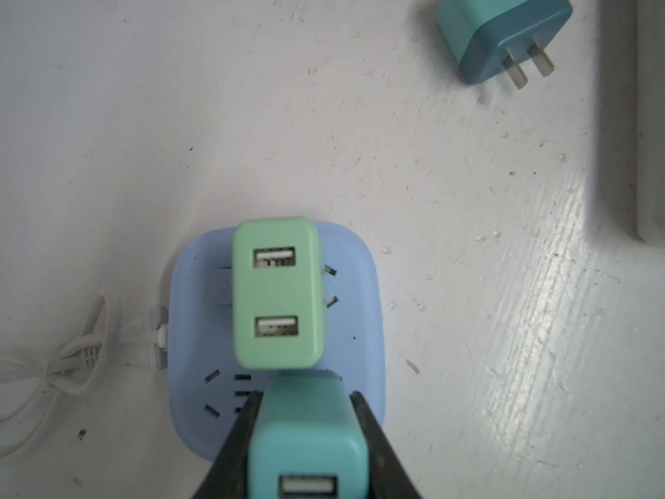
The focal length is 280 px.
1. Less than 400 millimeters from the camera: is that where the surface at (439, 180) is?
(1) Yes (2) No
(1)
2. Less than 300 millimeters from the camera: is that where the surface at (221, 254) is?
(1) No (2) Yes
(2)
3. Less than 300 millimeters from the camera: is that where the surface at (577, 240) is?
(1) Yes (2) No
(1)
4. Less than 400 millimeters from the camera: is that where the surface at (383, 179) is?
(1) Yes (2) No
(1)
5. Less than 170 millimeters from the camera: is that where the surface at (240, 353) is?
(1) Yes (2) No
(1)
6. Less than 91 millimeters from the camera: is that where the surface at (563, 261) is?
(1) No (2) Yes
(1)
